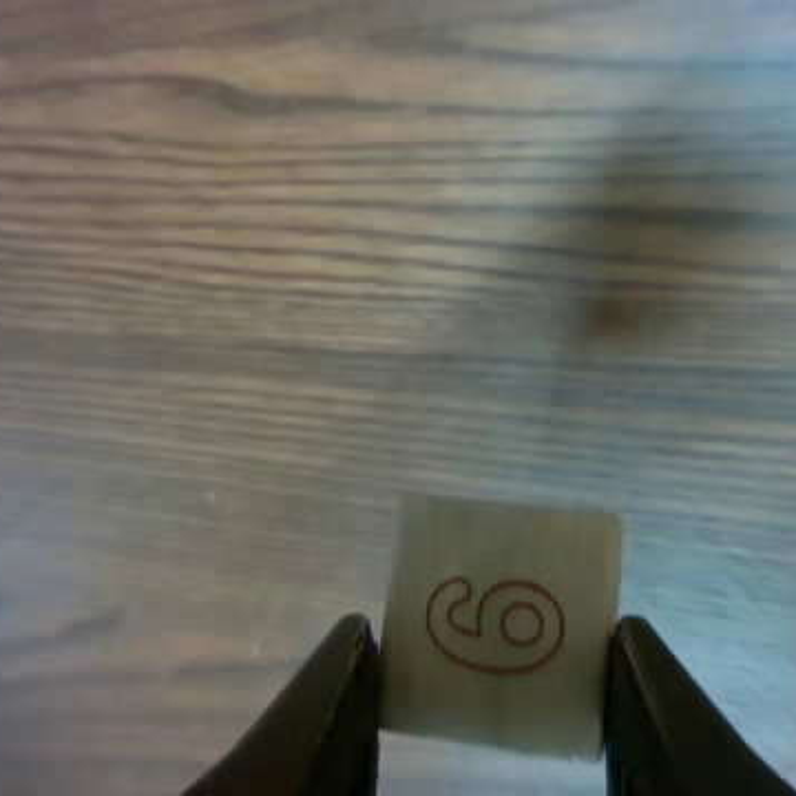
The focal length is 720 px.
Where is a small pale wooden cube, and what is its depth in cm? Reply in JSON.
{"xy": [505, 578], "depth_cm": 9.2}
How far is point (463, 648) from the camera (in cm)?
9.1
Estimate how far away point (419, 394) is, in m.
0.182
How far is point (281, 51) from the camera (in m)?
0.168
